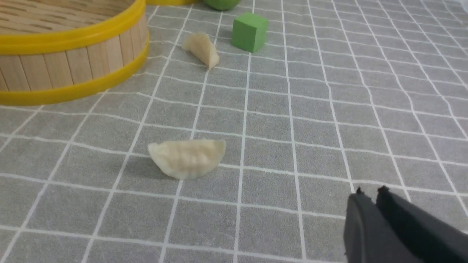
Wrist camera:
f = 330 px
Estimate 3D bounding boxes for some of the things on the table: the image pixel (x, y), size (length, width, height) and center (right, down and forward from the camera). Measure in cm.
1. white half-round piece: [189, 159]; [5.8, 2.2, 2.3]; [-3.7, 2.3, 26.7] cm

